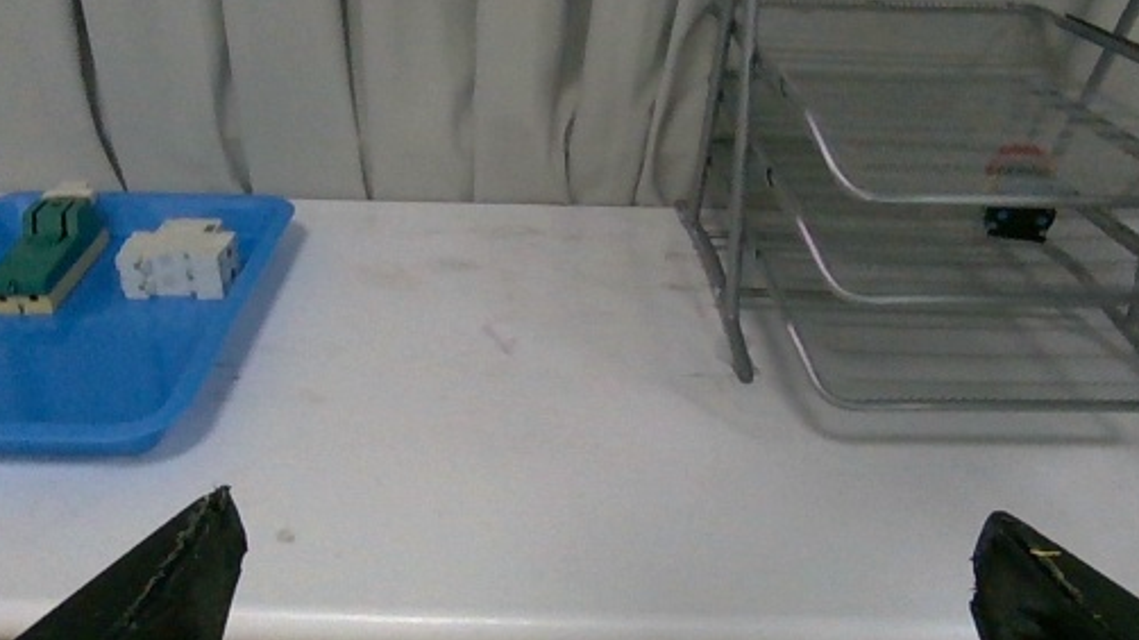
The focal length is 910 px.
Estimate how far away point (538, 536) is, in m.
0.463
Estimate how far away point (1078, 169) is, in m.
0.683
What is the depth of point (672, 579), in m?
0.438
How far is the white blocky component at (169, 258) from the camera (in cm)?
62.9
